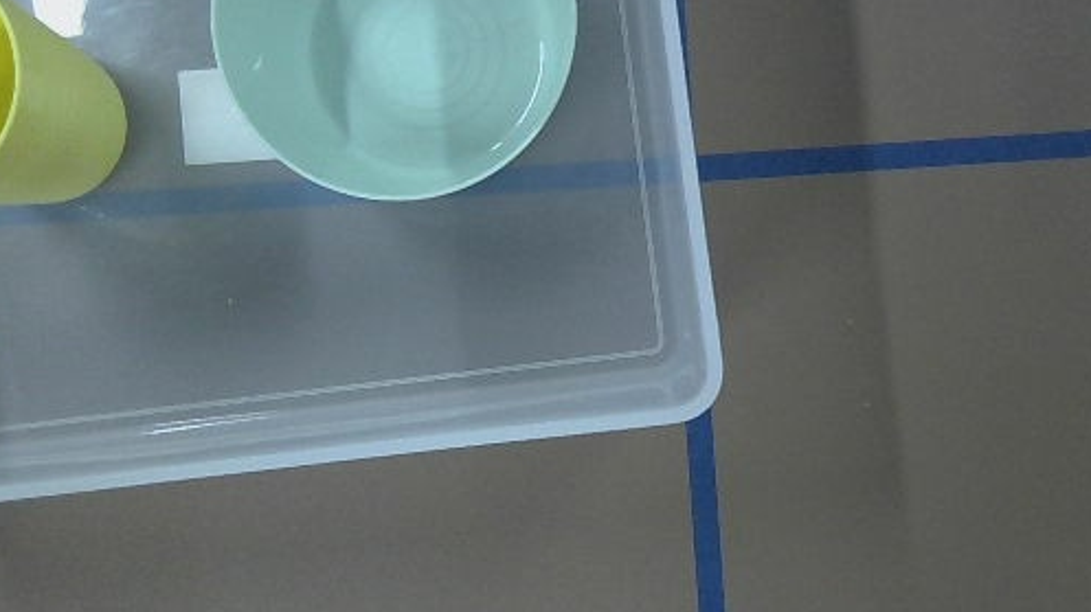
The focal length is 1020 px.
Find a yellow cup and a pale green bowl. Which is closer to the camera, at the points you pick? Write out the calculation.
Yellow cup: pixel (49, 102), depth ~ 32.1 cm
Pale green bowl: pixel (396, 3), depth ~ 37.9 cm
Compare the depths: 32.1 < 37.9
Closer: yellow cup
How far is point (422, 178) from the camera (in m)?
0.379
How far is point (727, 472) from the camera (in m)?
0.385
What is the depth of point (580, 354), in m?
0.383
